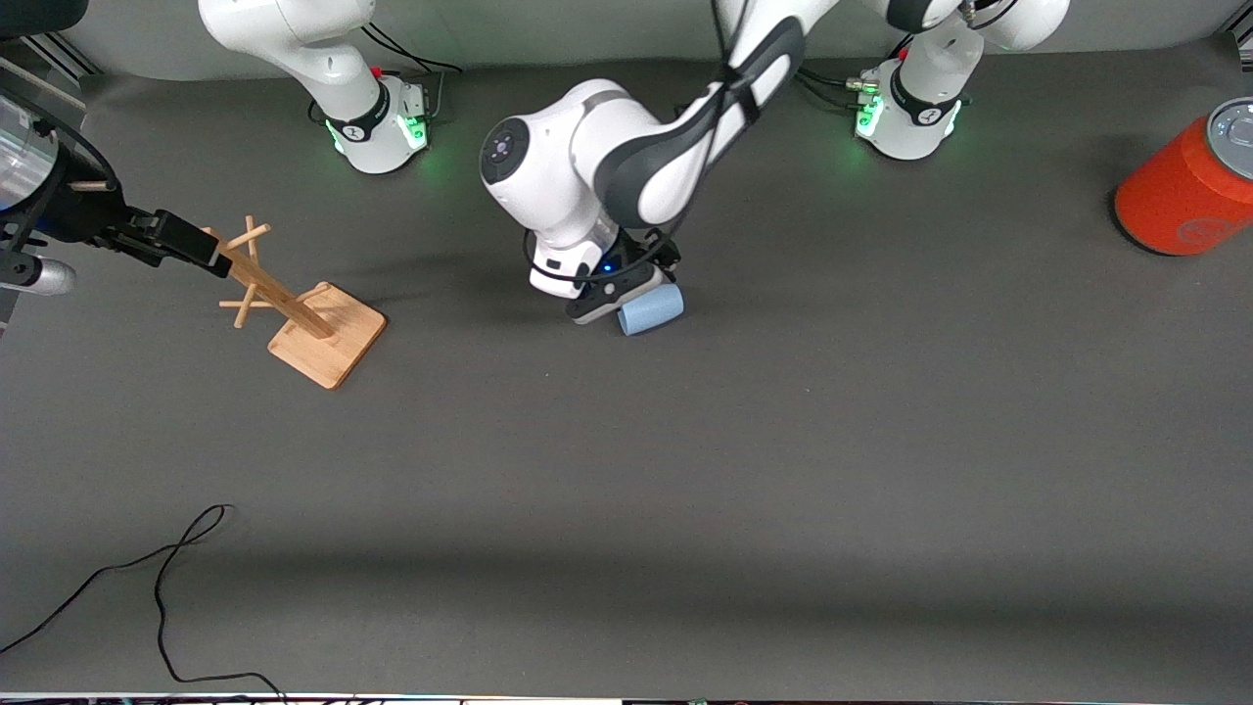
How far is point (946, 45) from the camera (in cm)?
100.8
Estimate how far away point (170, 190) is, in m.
1.278
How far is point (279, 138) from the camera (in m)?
1.311
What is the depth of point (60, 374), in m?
1.151
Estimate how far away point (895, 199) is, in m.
1.197
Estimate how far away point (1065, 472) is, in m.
1.007
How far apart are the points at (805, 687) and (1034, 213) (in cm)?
92.2
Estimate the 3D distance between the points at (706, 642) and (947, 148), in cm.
100.2
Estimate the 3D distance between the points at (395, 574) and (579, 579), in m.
0.287
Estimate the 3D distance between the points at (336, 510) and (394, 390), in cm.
21.5
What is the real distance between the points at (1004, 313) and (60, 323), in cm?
171.1
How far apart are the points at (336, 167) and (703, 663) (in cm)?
112.9
